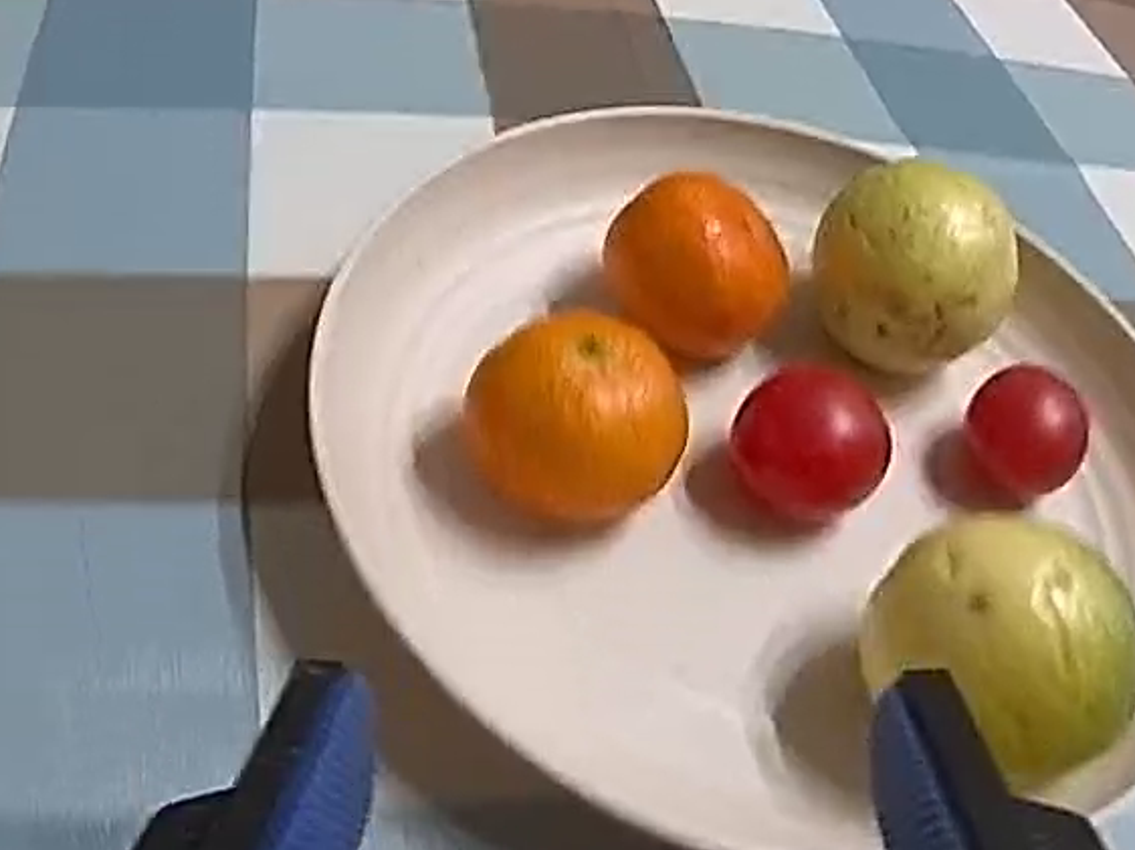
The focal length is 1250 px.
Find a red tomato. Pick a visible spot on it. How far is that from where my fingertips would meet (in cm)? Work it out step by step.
Where the fingertips would meet: at (619, 695), depth ≈ 13.1 cm
Red tomato: at (808, 441), depth ≈ 28.1 cm
Forward = object depth - fingertip depth = 28.1 - 13.1 = 15.0 cm
Right of the fingertips ≈ 4.3 cm
Down from the fingertips ≈ -1.9 cm
Distance = √(forward² + right² + down²) = √(15.0² + 4.3² + (-1.9)²) = 15.7 cm
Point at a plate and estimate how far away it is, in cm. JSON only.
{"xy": [673, 659], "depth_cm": 26.4}
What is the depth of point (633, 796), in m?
0.226
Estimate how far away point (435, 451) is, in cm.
28.7
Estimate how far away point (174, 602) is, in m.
0.249
